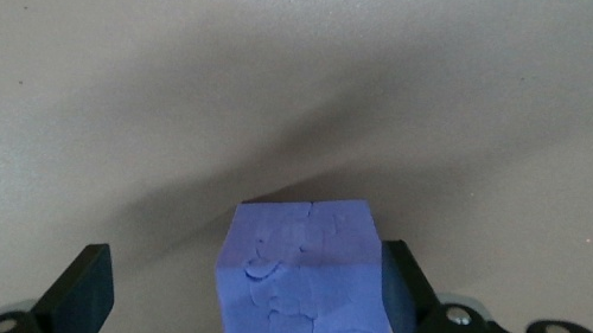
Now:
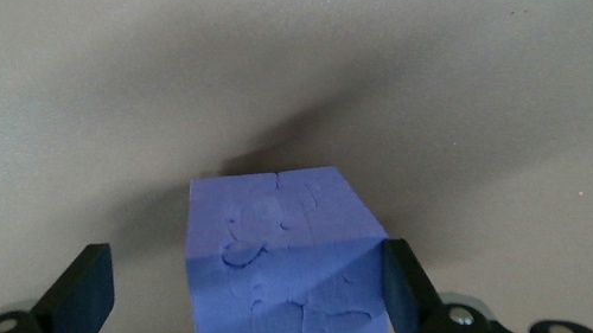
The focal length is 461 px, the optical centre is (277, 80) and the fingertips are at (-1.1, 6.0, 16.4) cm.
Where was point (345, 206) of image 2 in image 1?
[361, 236]
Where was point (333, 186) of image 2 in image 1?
[357, 218]
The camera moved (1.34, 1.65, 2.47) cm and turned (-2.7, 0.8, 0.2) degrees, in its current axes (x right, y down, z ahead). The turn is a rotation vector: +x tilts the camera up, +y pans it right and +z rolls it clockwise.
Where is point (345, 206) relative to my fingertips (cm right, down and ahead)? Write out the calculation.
Same point in image 1: (361, 236)
Lens distortion: small
Without the rotation = (361, 236) rotated by (2.7, -0.8, -0.2) degrees = (354, 212)
Parallax in x = 354 − 345 = 9 px, too small to triangulate
Estimated depth ≈ 16.0 cm
Right of the camera = (x − centre x) × depth ÷ focal length = (345 − 277) × 16.0 ÷ 461 = 2.4 cm
Down from the camera = (y − centre y) × depth ÷ focal length = (206 − 80) × 16.0 ÷ 461 = 4.4 cm
Offset = (right, down, depth) − fingertips = (2.4, 4.4, 16.0) − (-1.1, 6.0, 16.4) = (3.5, -1.6, -0.4) cm
Between the fingers? maybe
